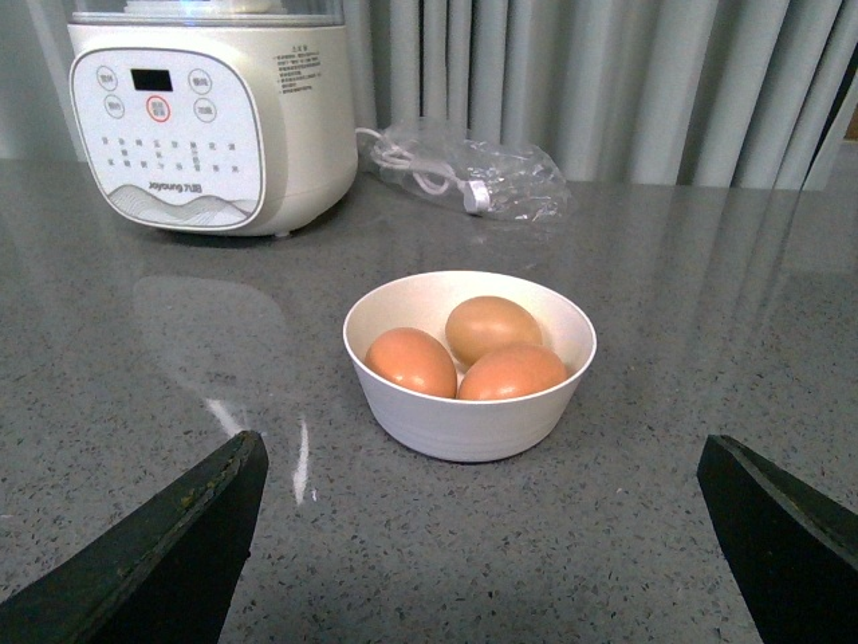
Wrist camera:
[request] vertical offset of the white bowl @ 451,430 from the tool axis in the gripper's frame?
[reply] 2.9 in down
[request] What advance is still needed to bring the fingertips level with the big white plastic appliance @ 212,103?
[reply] 12.8 in
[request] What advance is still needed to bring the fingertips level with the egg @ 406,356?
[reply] 5.0 in
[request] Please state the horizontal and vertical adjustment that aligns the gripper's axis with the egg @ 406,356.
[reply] 0.7 in left, then 2.4 in down
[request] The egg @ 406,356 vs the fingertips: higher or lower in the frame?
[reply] Higher
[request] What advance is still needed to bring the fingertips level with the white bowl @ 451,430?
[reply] 3.6 in
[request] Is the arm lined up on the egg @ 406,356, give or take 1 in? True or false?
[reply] False
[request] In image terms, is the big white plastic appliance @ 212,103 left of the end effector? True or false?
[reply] True
